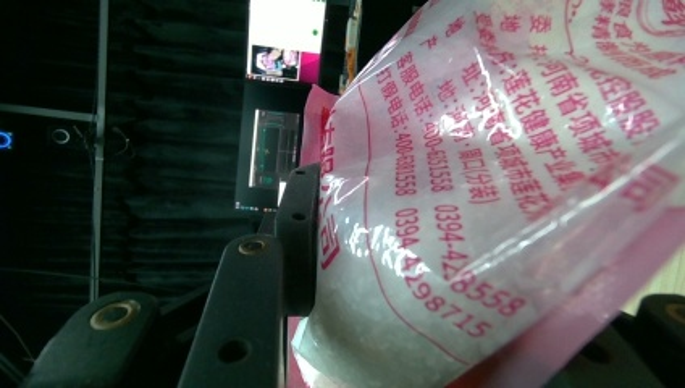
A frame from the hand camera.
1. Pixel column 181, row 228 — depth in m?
2.21 m
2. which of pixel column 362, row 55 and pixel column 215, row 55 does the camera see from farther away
pixel column 215, row 55
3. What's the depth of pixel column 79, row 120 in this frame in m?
2.08 m
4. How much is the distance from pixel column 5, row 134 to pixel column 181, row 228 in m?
1.11 m
